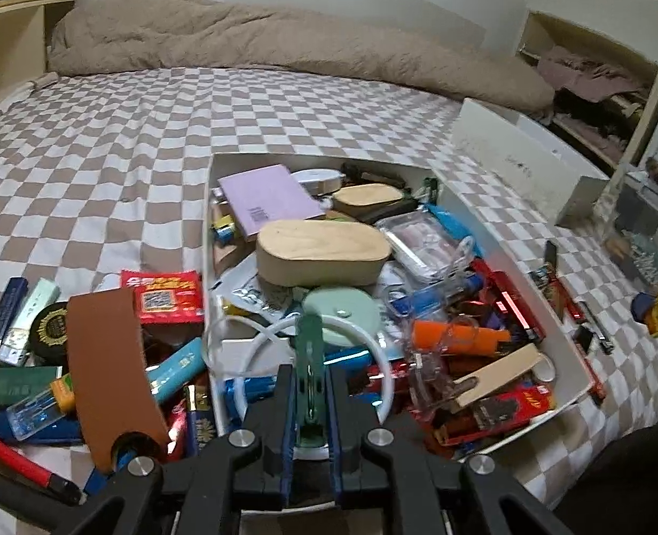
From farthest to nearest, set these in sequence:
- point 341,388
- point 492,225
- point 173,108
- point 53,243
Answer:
point 173,108 → point 492,225 → point 53,243 → point 341,388

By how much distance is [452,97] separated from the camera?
1.012 meters

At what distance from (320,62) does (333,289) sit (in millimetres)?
919

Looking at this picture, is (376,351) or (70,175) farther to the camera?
(70,175)

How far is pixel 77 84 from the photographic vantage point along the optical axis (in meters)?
0.567

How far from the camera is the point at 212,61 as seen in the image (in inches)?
30.48

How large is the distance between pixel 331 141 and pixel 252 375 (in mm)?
431

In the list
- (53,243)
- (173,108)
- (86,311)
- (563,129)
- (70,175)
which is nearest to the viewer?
(86,311)

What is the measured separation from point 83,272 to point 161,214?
103 mm

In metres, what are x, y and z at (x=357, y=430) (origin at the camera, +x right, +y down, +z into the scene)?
(0.008, 0.045, 0.083)

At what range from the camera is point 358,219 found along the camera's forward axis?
294mm

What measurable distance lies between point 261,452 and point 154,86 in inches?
31.61

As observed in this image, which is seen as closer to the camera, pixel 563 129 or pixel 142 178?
pixel 142 178

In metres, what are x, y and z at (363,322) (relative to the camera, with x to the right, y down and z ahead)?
(0.021, 0.032, 0.194)

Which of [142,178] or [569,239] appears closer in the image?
[142,178]

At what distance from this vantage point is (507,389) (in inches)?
7.67

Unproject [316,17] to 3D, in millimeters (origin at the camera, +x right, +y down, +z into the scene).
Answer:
(-26, -858, 887)

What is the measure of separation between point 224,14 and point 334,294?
3.433ft

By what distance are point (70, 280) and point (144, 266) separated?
0.067 meters

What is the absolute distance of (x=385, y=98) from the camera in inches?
31.85

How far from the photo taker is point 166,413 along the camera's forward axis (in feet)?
0.522

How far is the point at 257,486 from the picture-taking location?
62 mm

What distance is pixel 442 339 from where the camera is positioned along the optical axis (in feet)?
0.631
